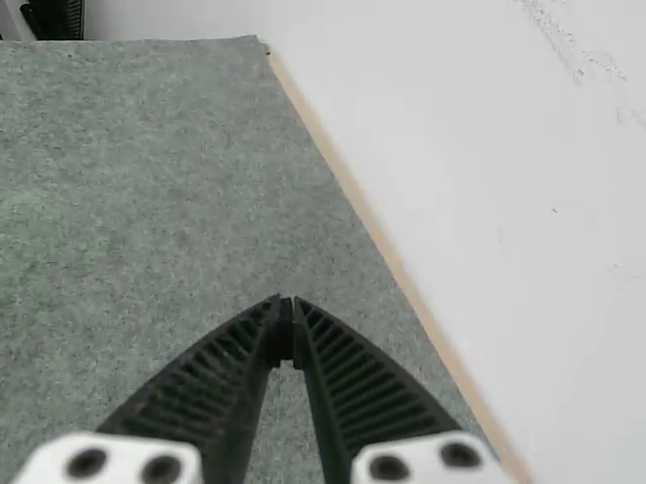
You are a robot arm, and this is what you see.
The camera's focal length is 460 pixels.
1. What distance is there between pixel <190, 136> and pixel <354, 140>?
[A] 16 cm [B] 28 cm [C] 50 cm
A
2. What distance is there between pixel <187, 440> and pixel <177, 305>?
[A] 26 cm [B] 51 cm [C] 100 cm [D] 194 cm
A
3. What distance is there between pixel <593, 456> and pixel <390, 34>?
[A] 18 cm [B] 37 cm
B
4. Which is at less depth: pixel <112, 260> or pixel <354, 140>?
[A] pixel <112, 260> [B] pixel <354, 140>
A
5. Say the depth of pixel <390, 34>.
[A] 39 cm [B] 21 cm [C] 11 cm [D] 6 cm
A
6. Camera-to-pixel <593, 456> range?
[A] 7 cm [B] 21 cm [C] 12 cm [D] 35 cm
D
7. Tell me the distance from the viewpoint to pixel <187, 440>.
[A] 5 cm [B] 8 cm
B
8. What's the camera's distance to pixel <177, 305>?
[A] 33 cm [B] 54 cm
A
